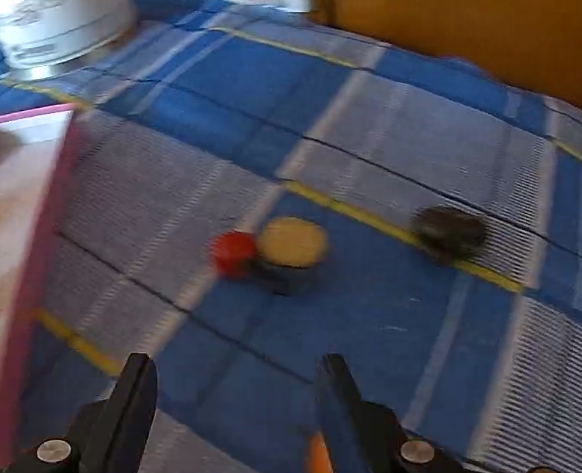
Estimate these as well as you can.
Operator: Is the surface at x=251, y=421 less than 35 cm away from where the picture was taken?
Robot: Yes
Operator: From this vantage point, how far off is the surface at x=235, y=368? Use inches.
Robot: 8.5 in
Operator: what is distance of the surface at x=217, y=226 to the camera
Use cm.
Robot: 27.1 cm
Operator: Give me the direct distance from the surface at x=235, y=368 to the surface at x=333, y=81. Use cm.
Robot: 25.4 cm
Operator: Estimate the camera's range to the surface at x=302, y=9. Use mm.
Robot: 421 mm
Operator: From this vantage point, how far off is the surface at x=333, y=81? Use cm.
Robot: 36.5 cm
